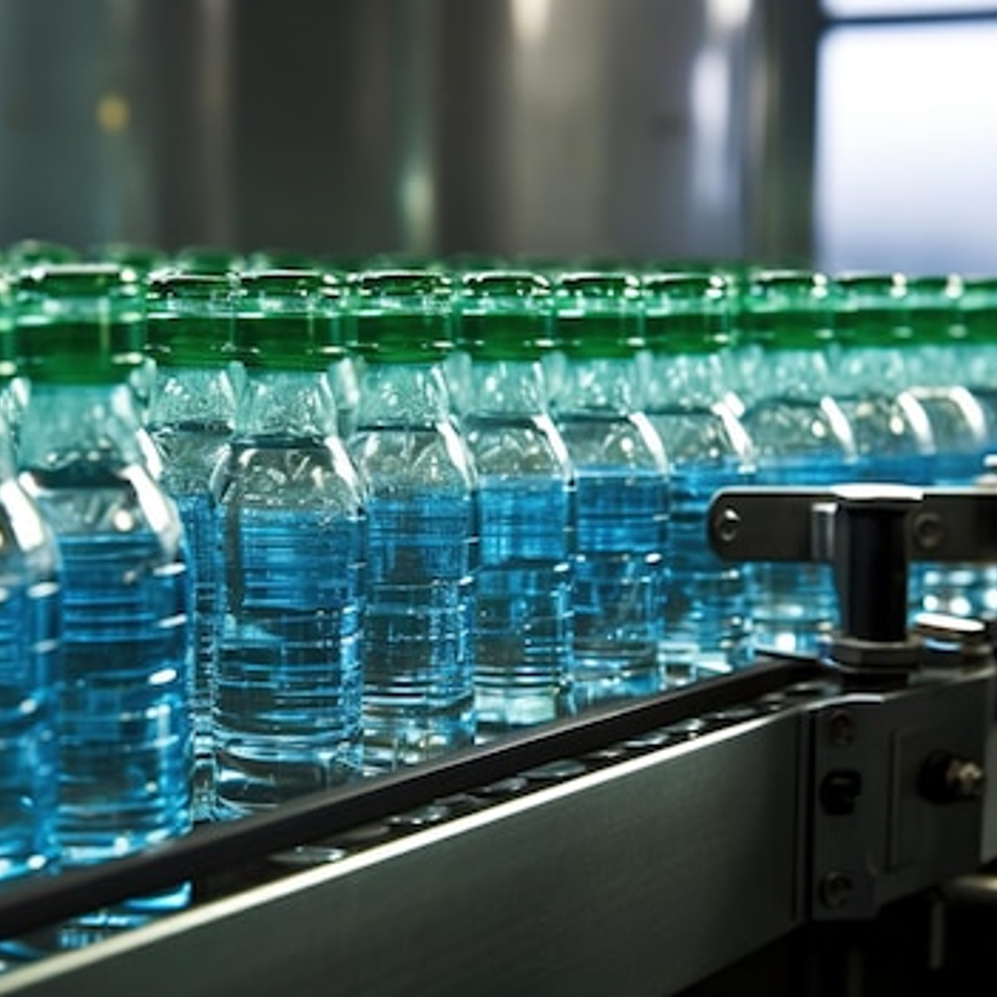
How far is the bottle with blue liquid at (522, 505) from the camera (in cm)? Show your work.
Edge pixels: (507, 272), (531, 726)
True size ≈ 29.1 cm
Size in pixels = sqrt((531 - 507)^2 + (726 - 272)^2) = 455 px
Focal length ≈ 2070 px
Distance from the camera = focal length * true size / size in pixels = 2070 * 29.1 / 455 = 132.4 cm
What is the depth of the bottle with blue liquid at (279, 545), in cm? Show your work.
Edge pixels: (289, 272), (282, 803)
True size ≈ 29.2 cm
Size in pixels = sqrt((289 - 282)^2 + (803 - 272)^2) = 531 px
Distance from the camera = focal length * true size / size in pixels = 2070 * 29.2 / 531 = 113.8 cm
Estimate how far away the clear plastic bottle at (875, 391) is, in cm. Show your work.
Edge pixels: (858, 276), (894, 482)
True size ≈ 17.6 cm
Size in pixels = sqrt((894 - 858)^2 + (482 - 276)^2) = 209 px
Distance from the camera = focal length * true size / size in pixels = 2070 * 17.6 / 209 = 174.3 cm
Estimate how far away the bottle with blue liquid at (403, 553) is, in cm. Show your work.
Edge pixels: (403, 272), (422, 762)
True size ≈ 29.0 cm
Size in pixels = sqrt((422 - 403)^2 + (762 - 272)^2) = 490 px
Distance from the camera = focal length * true size / size in pixels = 2070 * 29.0 / 490 = 122.5 cm
